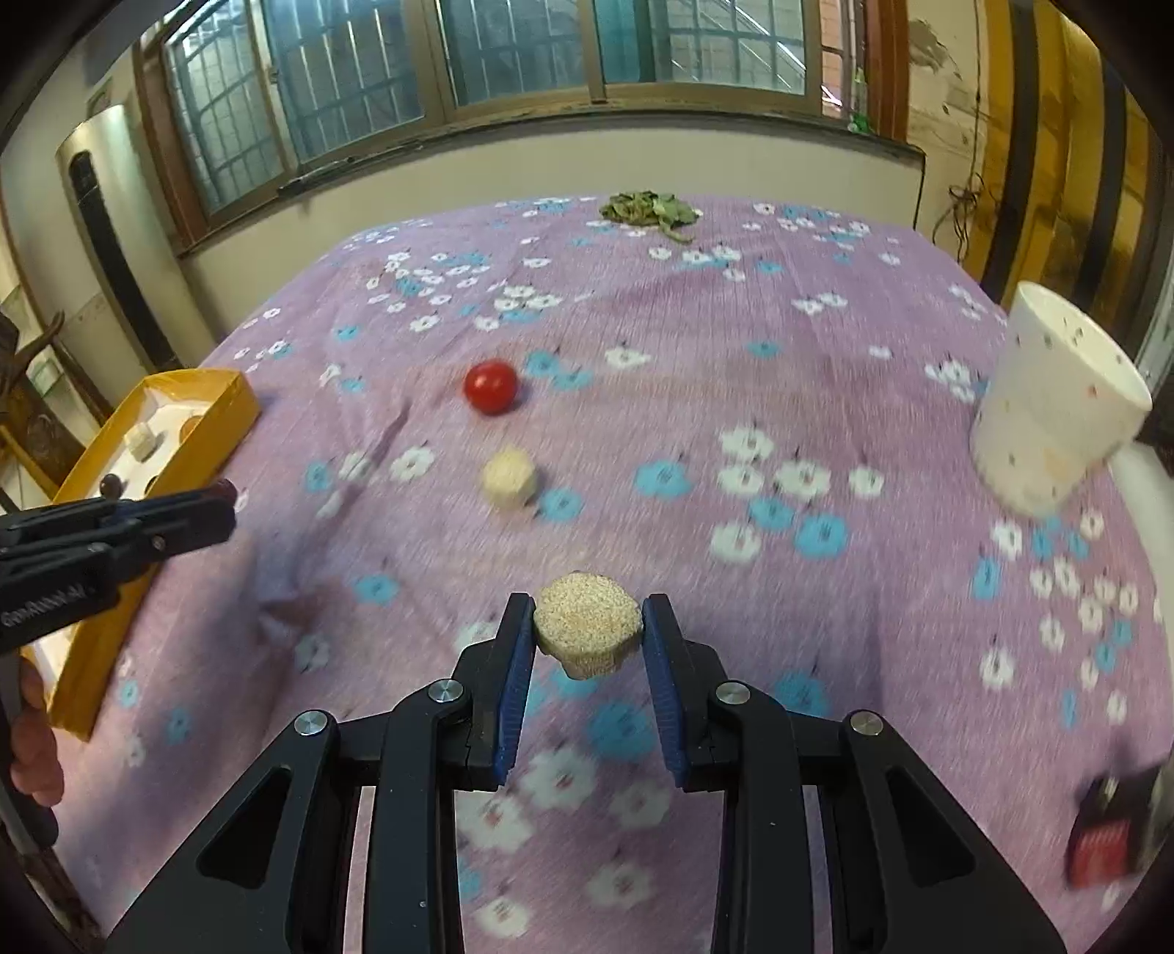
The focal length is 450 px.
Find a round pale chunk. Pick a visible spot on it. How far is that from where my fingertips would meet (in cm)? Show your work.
Where the fingertips would meet: at (587, 613), depth ≈ 12.9 cm
Round pale chunk: at (585, 617), depth ≈ 11.2 cm
Forward = object depth - fingertip depth = 11.2 - 12.9 = -1.7 cm
Right of the fingertips ≈ -0.1 cm
Down from the fingertips ≈ -0.4 cm
Straight-line distance = √(forward² + right² + down²) = √((-1.7)² + (-0.1)² + (-0.4)²) = 1.7 cm
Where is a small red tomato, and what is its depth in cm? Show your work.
Position in the image: (491, 382)
Edges: (479, 410), (503, 361)
Size in the image = √((503 - 479)² + (410 - 361)²) = 55 px
Real size ≈ 3.0 cm
Distance = focal length × real size / size in the image = 450 × 3.0 / 55 = 24.5 cm
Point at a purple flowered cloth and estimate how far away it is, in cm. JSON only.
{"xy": [743, 415], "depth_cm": 22.6}
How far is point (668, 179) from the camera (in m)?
0.98
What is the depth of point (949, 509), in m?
0.17
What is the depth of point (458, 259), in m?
0.43
